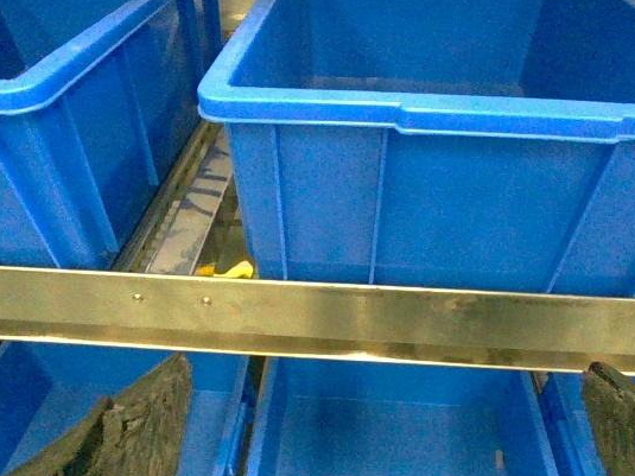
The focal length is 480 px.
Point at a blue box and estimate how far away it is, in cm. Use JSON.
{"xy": [370, 454], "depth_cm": 84.3}
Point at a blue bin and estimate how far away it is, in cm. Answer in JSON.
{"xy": [81, 70], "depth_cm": 32.1}
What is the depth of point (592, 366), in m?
0.098
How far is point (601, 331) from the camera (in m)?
0.351
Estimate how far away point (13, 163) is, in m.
0.313
